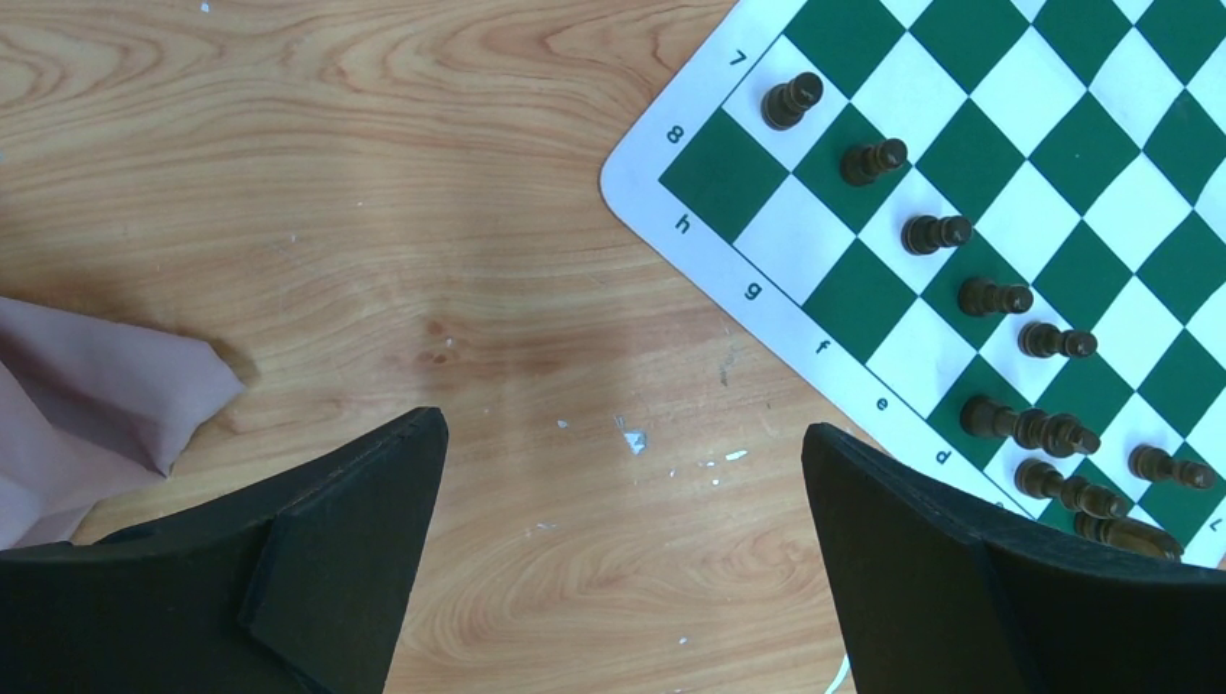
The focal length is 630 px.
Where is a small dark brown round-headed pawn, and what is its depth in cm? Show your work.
Location: (985, 297)
Edge pixels: (959, 297), (1032, 297)
Size in pixels = 1032 - 959 = 73 px
Actual size ≈ 2.7 cm
Depth = focal length × actual size / size in pixels = 630 × 2.7 / 73 = 23.3 cm
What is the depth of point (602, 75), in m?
0.228
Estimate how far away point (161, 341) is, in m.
0.201
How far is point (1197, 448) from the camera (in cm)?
28.8
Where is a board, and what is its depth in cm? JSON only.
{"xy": [1048, 100], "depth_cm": 25.8}
